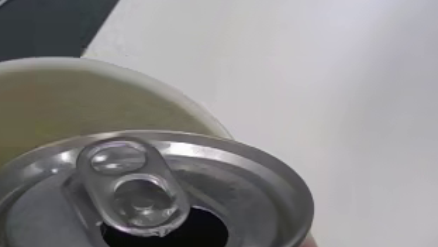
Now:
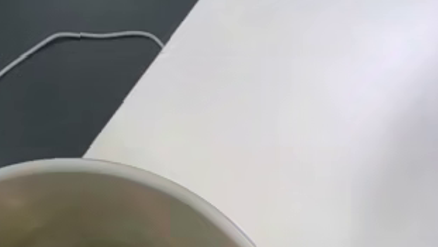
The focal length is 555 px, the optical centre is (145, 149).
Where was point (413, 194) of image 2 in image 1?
[393, 106]
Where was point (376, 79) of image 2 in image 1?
out of view
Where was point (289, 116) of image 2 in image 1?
[269, 34]
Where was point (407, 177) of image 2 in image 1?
[387, 90]
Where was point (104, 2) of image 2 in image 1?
out of view
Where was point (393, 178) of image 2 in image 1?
[374, 92]
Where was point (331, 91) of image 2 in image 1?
[311, 7]
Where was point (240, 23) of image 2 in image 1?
out of view
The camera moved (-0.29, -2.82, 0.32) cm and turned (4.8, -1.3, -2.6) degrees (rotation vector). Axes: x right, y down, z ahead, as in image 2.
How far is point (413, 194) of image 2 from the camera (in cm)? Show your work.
Same point in image 1: (393, 106)
Lens distortion: small
With the camera's turn undone = (393, 106) rotated by (-4.8, 1.3, 2.6) degrees = (408, 164)
Disparity in y = 164 − 194 = -30 px
Pixels from centre = 164 − 149 = 15 px
Depth = (focal length × move down − pixels from centre × move ahead) / disparity = (555 × (-2.82) − 15 × 0.32) / (-30) = (-1565.1 − 4.8) / (-30) = -1569.9 / (-30) = 52.3 cm
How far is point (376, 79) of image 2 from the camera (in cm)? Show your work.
Same point in image 1: out of view, so can't triangulate
Depth by eye ≈ 56.5 cm
